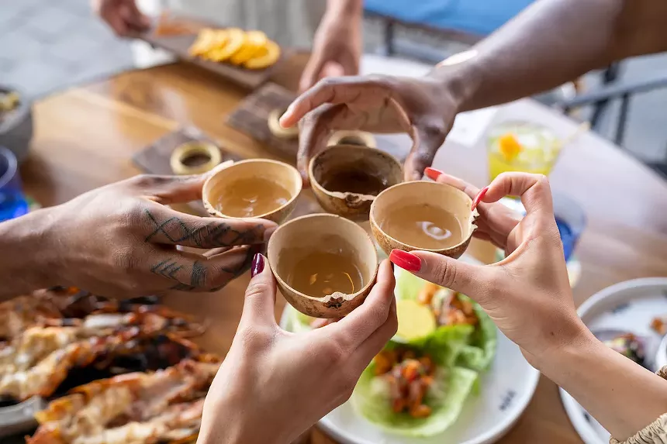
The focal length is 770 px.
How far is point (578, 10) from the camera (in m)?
0.814
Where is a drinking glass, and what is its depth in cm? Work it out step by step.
Location: (525, 150)
Opposite edges: (487, 149), (561, 146)
Apparent size = sqrt((561 - 487)^2 + (149 - 146)^2) = 74 px
Physical size: about 7.8 cm
Depth = focal length * physical size / apparent size = 770 * 7.8 / 74 = 81.2 cm
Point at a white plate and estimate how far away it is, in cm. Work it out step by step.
Location: (475, 412)
Opposite edges: (326, 431), (533, 389)
Apparent size = sqrt((533 - 326)^2 + (431 - 389)^2) = 211 px
Physical size: about 17.7 cm
Depth = focal length * physical size / apparent size = 770 * 17.7 / 211 = 64.6 cm
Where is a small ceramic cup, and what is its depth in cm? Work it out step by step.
Location: (323, 242)
Opposite edges: (274, 232), (370, 288)
Apparent size = sqrt((370 - 274)^2 + (288 - 232)^2) = 111 px
Physical size: about 8.8 cm
Depth = focal length * physical size / apparent size = 770 * 8.8 / 111 = 61.0 cm
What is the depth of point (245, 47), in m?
1.027
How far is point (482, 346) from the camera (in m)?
0.691
